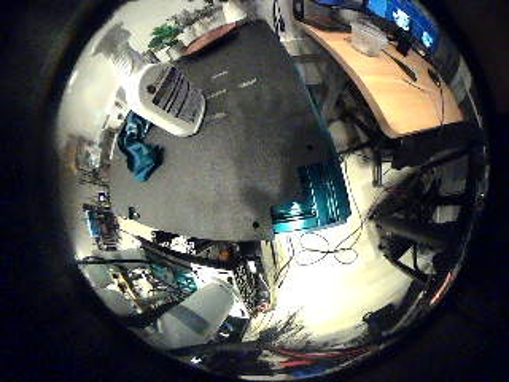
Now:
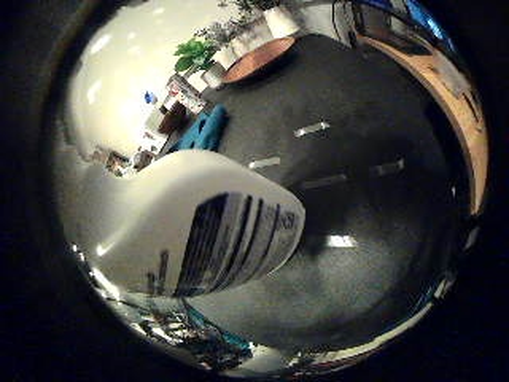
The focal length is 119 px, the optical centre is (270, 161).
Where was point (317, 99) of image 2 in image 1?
[229, 61]
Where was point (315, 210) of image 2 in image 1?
[210, 106]
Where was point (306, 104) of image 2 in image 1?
[223, 64]
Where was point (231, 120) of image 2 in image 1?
hidden
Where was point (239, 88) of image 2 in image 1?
[192, 59]
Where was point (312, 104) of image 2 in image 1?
[226, 64]
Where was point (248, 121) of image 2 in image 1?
[192, 77]
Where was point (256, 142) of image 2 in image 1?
hidden
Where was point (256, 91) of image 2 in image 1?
[202, 60]
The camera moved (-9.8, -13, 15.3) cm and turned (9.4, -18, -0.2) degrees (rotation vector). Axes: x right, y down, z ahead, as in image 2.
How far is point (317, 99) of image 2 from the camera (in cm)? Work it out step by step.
Match in image 1: (229, 61)
Lens distortion: too large to triangulate
Estimated depth ≈ 17.6 cm
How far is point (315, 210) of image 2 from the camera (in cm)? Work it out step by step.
Match in image 1: (210, 106)
Lens distortion: too large to triangulate
Estimated depth ≈ 11.8 cm
